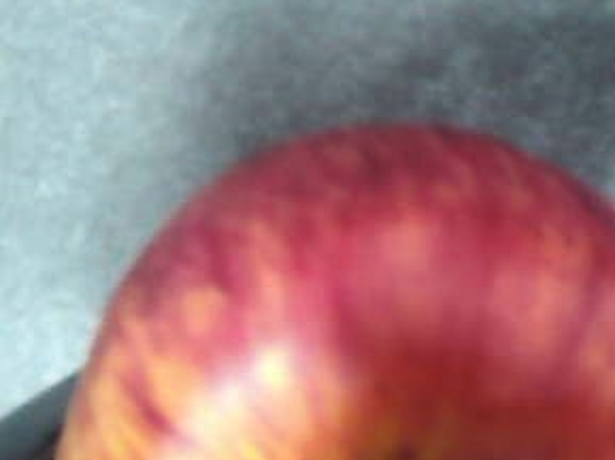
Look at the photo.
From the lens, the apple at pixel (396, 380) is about 8 cm away.
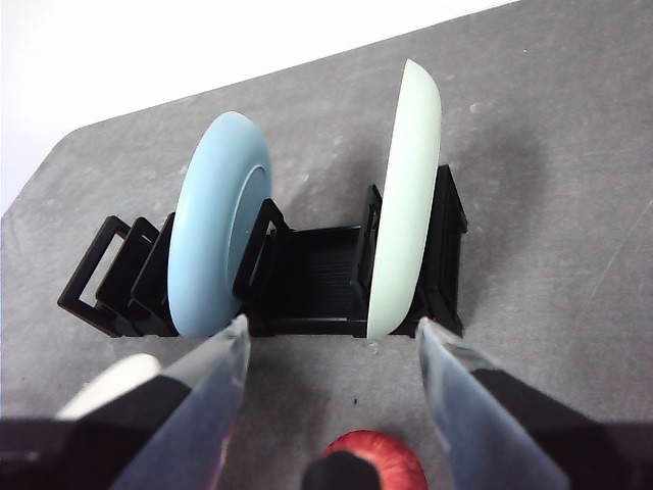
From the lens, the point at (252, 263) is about 42 cm away.
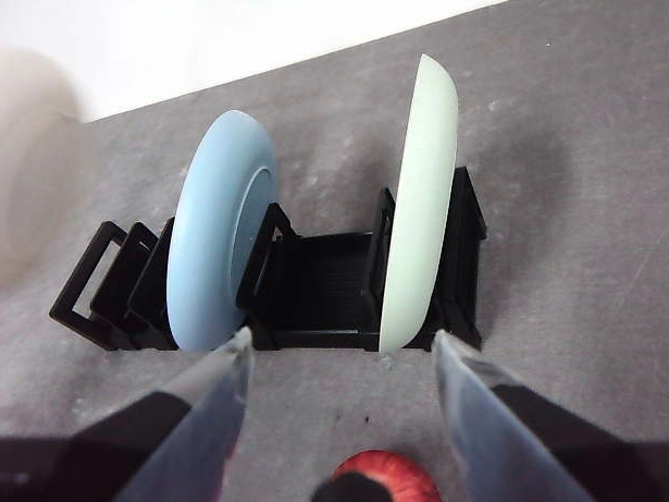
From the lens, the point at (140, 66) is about 83 cm away.
